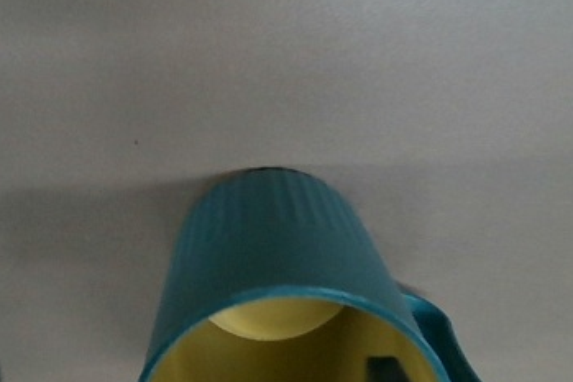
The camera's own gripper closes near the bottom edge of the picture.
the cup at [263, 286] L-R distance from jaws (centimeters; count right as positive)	+2.0
